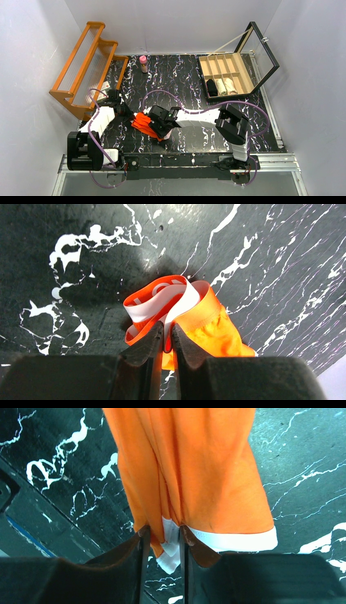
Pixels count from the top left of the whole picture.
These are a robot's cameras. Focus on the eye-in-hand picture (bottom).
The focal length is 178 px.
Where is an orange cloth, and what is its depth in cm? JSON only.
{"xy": [196, 469], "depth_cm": 12.7}
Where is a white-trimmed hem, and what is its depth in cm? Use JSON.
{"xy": [171, 545], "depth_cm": 15.4}
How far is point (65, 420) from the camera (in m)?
0.138
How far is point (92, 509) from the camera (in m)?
0.174
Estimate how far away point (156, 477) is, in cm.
13.4
